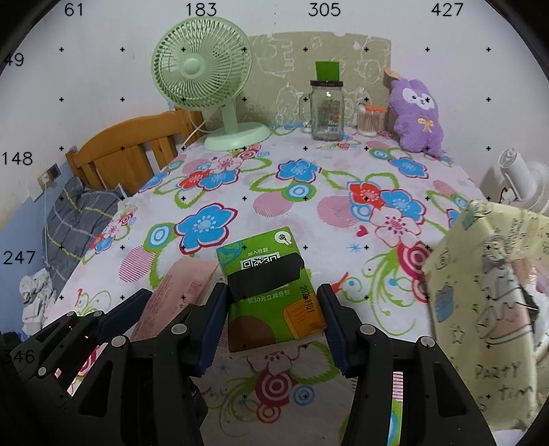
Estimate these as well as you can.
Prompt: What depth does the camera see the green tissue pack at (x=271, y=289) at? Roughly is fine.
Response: 110 mm

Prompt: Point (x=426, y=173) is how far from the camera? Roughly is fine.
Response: 308 mm

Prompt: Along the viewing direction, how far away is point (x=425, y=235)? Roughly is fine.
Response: 207 mm

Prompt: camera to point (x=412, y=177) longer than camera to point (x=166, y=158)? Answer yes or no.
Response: no

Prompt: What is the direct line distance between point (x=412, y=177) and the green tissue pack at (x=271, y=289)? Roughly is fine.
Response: 334 mm

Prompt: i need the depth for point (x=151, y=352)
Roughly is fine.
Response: 64 mm

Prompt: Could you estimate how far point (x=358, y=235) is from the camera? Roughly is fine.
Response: 221 mm

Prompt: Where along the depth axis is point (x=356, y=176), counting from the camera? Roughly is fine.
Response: 309 mm

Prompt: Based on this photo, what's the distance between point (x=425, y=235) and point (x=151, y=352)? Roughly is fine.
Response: 277 mm

